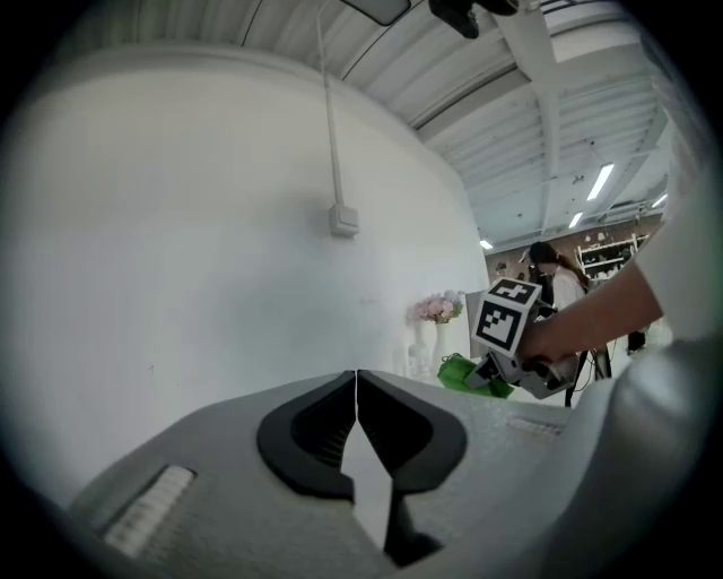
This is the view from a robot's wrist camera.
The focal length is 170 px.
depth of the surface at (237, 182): 362 mm
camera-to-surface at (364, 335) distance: 540 mm
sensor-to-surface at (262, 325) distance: 367 mm
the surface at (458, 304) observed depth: 548 mm
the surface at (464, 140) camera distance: 1342 mm
